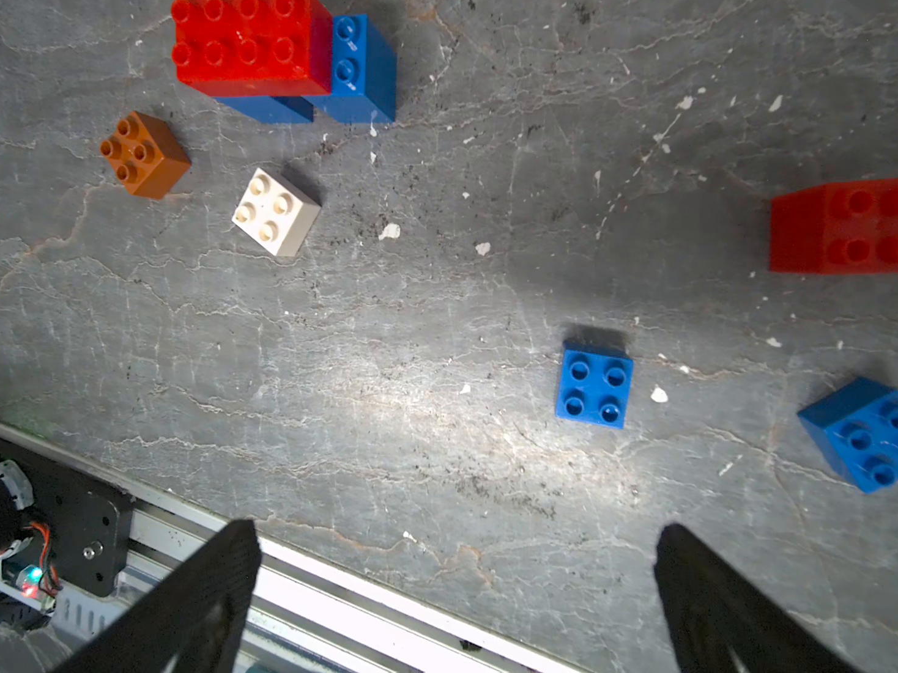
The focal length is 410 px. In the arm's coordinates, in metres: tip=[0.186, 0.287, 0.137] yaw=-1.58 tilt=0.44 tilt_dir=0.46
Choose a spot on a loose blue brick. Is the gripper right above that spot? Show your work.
Loose blue brick: at (594, 387)
Where the gripper would land: (514, 390)
Gap right in the picture ~ 0.039 m
Gap up in the picture ~ 0.008 m
Picture right, in the arm's axes = (cos(yaw), sin(yaw)) = (cos(-1.58), sin(-1.58)) = (-0.009, -1.000)
Picture up, in the arm's axes = (-sin(yaw), cos(yaw)) = (1.000, -0.009)
Move = gap right * picture right + gap up * picture up = 0.039 * (-0.009, -1.000) + 0.008 * (1.000, -0.009) = (0.008, -0.039) m
Goal = tip + move = (0.186, 0.287) + (0.008, -0.039) = (0.194, 0.248) m
Length of the move = sqrt(0.008**2 + (-0.039)**2) = 0.040 m
Lined up (within 0.02 m)? 0.040 >= 0.02, so no
